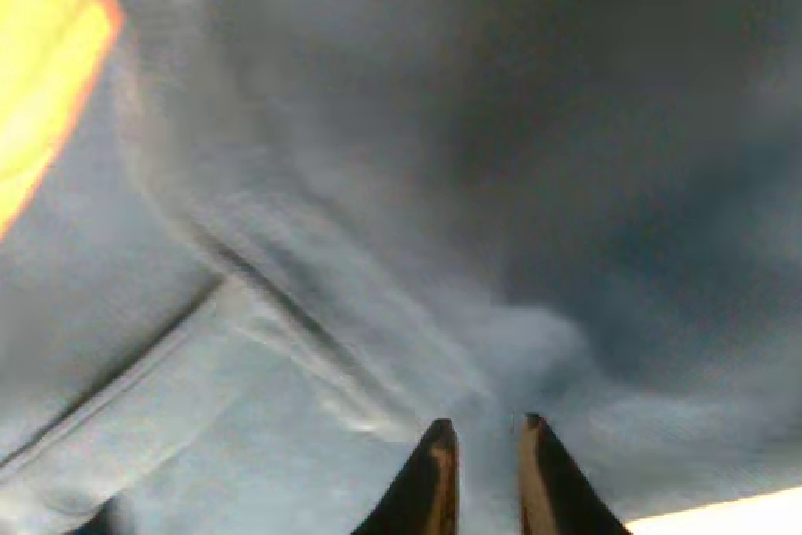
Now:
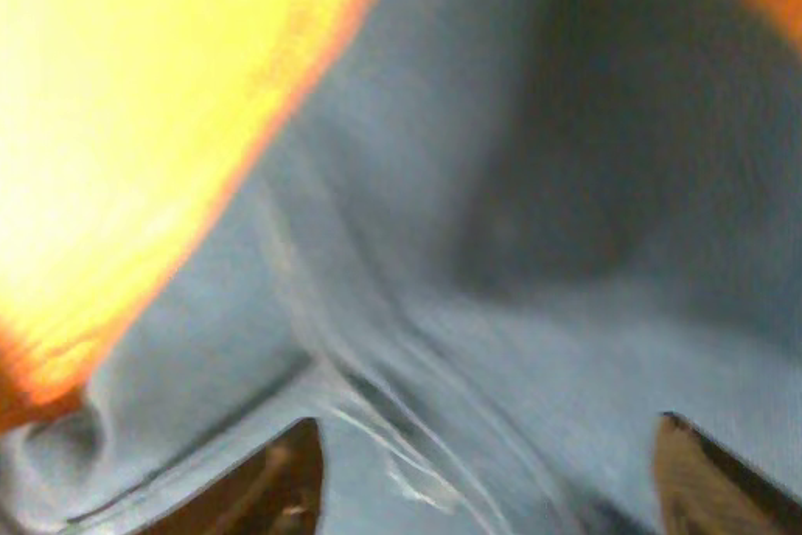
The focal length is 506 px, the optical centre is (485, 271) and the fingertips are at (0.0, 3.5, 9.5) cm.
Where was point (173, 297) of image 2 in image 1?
[39, 218]
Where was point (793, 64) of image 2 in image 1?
out of view
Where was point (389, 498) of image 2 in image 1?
[330, 433]
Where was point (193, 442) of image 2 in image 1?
[82, 394]
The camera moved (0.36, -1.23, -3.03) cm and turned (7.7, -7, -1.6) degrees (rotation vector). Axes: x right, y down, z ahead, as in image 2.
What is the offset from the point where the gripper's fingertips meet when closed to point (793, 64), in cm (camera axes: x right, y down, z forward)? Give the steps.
Same point in image 1: out of view, so can't triangulate
Estimated depth ~ 12.4 cm
Right of the camera ~ 7.7 cm
Down from the camera ~ -5.1 cm
Offset = (right, down, depth) - fingertips = (7.7, -5.1, 12.4) - (0.0, 3.5, 9.5) = (7.7, -8.6, 2.9) cm
Is that point where the fingertips would close? no
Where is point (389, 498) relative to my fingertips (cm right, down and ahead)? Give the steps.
Same point in image 1: (330, 433)
Lens distortion: small
Without the rotation = (330, 433) rotated by (-7.7, 7, 1.6) degrees = (384, 502)
Disparity in x = 384 - 389 = -5 px, too small to triangulate
Estimated depth ~ 20.7 cm
Right of the camera = (x - centre x) * depth / focal length = (389 - 485) * 20.7 / 506 = -3.9 cm
Down from the camera = (y - centre y) * depth / focal length = (498 - 271) * 20.7 / 506 = 9.3 cm
Offset = (right, down, depth) - fingertips = (-3.9, 9.3, 20.7) - (0.0, 3.5, 9.5) = (-3.9, 5.8, 11.2) cm
Is that point where the fingertips would close? no
